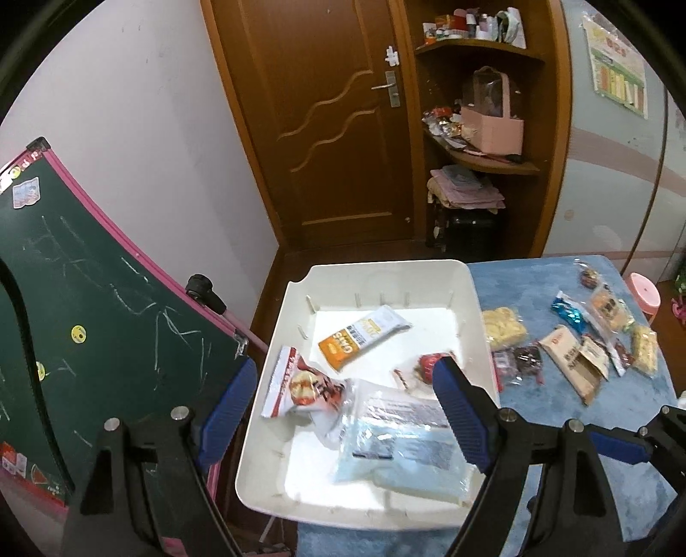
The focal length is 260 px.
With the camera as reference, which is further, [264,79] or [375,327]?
[264,79]

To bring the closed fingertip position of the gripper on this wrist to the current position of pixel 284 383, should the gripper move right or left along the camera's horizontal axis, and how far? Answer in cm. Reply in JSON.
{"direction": "left", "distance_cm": 6.3}

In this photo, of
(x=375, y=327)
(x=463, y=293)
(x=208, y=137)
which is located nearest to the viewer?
(x=463, y=293)

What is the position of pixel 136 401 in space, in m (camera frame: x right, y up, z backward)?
(-0.340, -0.187, -0.311)

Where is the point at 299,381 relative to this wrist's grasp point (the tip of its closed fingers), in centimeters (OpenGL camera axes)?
(-4.5, -6.8, -14.6)

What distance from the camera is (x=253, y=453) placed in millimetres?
223

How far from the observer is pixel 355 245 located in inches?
63.98

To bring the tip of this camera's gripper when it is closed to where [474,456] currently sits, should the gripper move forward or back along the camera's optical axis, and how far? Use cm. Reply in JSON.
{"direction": "back", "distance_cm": 6.6}

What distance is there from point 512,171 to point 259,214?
48.49 inches

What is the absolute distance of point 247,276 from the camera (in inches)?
48.16

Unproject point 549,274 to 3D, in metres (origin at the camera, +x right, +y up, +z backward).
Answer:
(0.399, 0.029, -0.386)

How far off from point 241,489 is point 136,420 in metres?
0.26

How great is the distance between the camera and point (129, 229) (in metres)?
0.53

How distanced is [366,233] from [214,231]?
91.1 centimetres

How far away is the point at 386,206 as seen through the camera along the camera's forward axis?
1.43 metres

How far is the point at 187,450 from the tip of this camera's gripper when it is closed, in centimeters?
8.8

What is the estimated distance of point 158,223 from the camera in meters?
0.65

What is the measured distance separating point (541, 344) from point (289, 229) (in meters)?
1.48

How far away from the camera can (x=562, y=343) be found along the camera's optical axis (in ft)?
0.92

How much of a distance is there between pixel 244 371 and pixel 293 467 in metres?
0.24

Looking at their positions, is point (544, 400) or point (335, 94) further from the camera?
point (335, 94)

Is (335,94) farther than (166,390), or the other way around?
(335,94)

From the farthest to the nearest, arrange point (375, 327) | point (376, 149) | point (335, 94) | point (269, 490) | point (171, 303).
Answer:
point (376, 149) > point (335, 94) > point (171, 303) > point (375, 327) > point (269, 490)

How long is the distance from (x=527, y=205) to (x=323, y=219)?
1.10 meters

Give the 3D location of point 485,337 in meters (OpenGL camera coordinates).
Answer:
(0.160, -0.054, -0.257)

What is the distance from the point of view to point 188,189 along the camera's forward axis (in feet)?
2.56

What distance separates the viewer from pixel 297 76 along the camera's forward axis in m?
0.92
